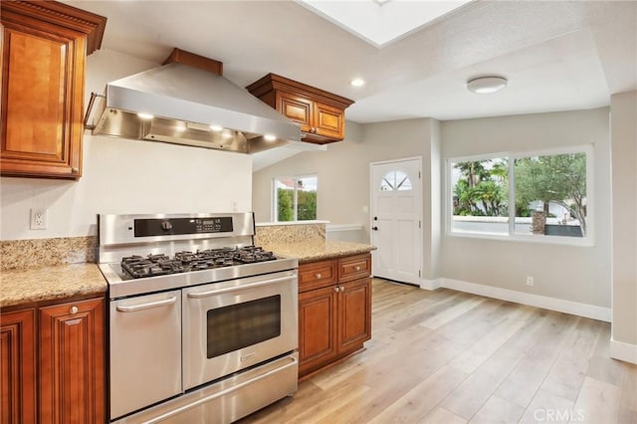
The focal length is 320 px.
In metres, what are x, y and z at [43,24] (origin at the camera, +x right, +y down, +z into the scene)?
(-1.44, -0.98, 1.65)

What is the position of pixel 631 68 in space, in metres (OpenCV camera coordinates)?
(2.21, -1.02, 2.23)

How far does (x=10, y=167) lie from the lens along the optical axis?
158cm

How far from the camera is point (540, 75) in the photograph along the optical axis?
2.89 metres

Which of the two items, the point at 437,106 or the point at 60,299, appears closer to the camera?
the point at 60,299

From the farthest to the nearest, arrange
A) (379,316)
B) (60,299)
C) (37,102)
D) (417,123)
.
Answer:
(417,123)
(379,316)
(37,102)
(60,299)

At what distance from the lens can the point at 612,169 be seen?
272 centimetres

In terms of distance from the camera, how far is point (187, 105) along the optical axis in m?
1.75

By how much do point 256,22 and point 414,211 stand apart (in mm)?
3795

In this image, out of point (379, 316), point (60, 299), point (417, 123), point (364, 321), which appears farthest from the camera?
point (417, 123)

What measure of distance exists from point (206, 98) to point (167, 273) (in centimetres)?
105

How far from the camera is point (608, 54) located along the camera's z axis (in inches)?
81.4

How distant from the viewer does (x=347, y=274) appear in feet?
8.45

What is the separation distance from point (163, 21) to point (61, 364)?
183cm

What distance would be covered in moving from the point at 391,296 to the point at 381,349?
1.71m

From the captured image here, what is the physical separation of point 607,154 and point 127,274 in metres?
4.71

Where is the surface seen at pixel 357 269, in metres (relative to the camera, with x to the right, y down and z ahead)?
(0.33, 0.48, 2.66)

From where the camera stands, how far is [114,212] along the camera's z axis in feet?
7.01

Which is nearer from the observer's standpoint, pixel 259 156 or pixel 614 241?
pixel 614 241

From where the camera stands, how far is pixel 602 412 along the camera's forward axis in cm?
198

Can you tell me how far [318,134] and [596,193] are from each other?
3.29m

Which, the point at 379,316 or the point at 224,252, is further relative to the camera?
the point at 379,316

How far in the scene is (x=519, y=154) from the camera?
420 cm
